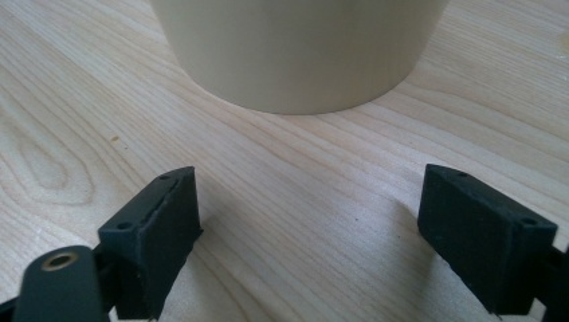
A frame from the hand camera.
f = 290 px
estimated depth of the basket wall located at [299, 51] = 9.8 centimetres.
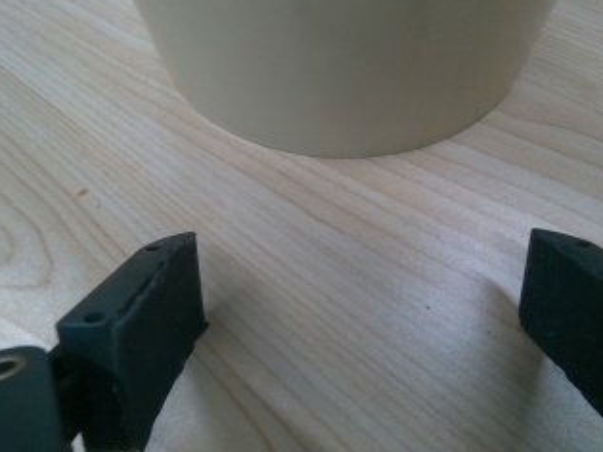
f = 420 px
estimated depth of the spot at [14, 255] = 11.5 centimetres.
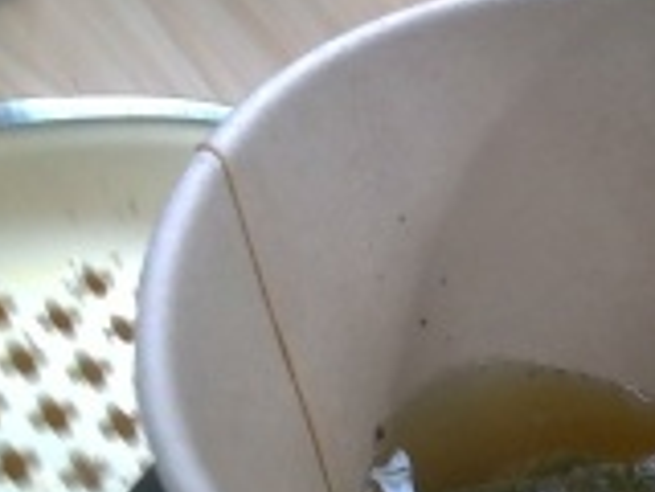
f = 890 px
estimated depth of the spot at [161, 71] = 39.3 centimetres.
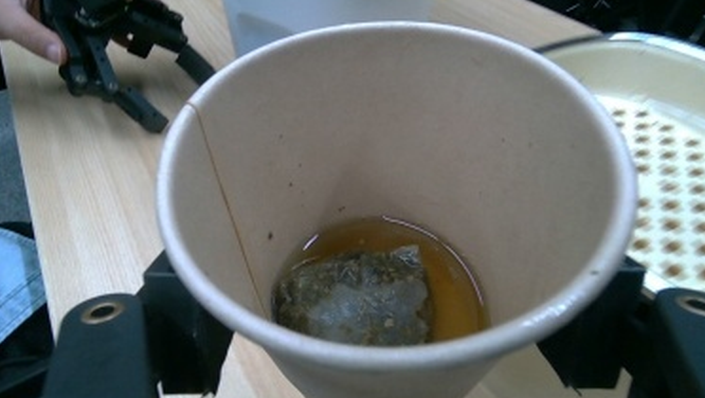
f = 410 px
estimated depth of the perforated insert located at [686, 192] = 16.9 centimetres.
